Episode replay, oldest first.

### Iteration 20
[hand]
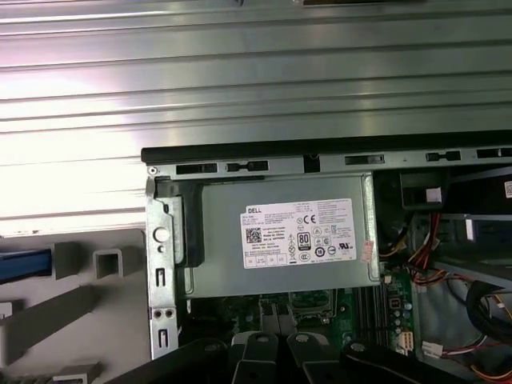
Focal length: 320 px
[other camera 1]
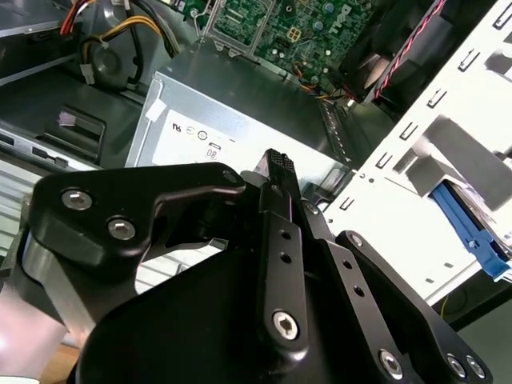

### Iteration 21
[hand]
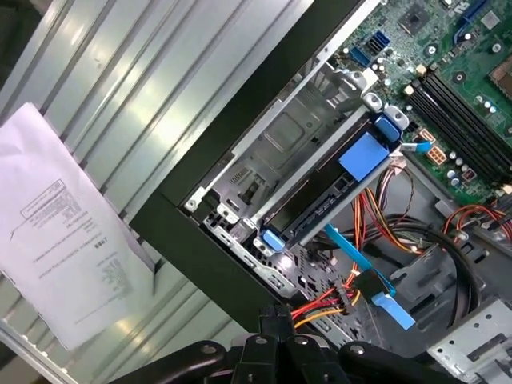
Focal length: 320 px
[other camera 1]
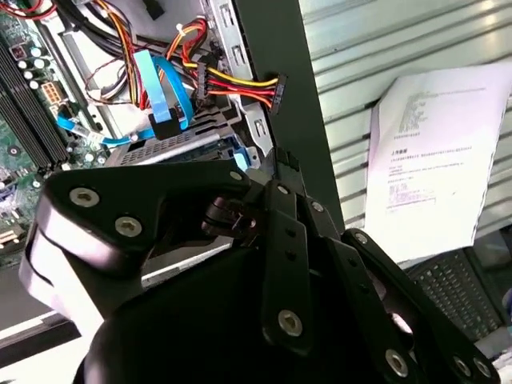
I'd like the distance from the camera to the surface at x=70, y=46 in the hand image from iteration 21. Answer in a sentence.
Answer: It's 37 centimetres away.
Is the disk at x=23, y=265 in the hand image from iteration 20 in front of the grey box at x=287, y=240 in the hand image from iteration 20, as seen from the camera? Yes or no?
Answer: No
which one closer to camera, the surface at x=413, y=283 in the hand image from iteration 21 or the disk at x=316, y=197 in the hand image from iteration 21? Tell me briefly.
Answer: The disk at x=316, y=197 in the hand image from iteration 21.
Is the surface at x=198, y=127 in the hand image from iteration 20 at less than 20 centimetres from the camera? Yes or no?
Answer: No
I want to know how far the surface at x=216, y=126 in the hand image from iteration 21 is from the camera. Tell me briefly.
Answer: Looks like 20 centimetres.
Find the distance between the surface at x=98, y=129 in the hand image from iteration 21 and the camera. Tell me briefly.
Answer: Estimated at 39 centimetres.
